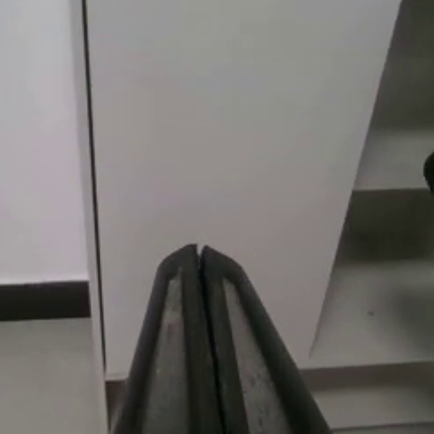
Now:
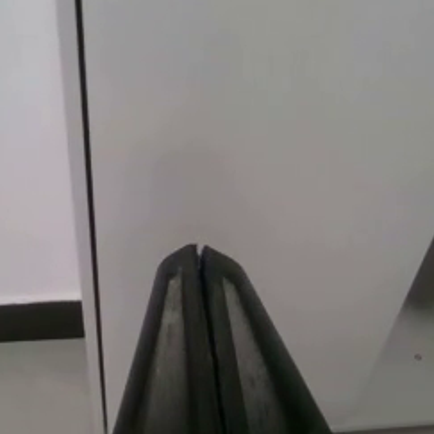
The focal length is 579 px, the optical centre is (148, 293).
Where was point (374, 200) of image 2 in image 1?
[305, 154]
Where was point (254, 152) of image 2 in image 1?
[214, 114]
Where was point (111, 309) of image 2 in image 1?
[113, 243]
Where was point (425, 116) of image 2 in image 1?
[334, 88]
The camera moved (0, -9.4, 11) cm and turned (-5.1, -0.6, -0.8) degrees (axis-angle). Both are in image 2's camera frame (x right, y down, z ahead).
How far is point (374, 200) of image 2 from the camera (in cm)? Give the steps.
Match in image 1: (305, 154)
Lens distortion: small
Without the rotation = (305, 154) rotated by (5.1, 0.6, 0.8) degrees = (318, 100)
Shift in y = 100 − 200 = -100 px
Pixels from centre = 100 − 293 = -193 px
Depth = (focal length × move down − pixels from centre × move ahead) ÷ shift = (579 × (-9.4) − (-193) × 11) ÷ (-100) = (-5442.6 − (-2123)) ÷ (-100) = -3319.6 ÷ (-100) = 33.2 cm
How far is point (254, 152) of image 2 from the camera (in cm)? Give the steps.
Match in image 1: (214, 114)
Lens distortion: small
Without the rotation = (214, 114) rotated by (5.1, 0.6, 0.8) degrees = (225, 57)
Shift in y = 57 − 152 = -95 px
Pixels from centre = 57 − 293 = -236 px
Depth = (focal length × move down − pixels from centre × move ahead) ÷ shift = (579 × (-9.4) − (-236) × 11) ÷ (-95) = (-5442.6 − (-2596)) ÷ (-95) = -2846.6 ÷ (-95) = 30.0 cm
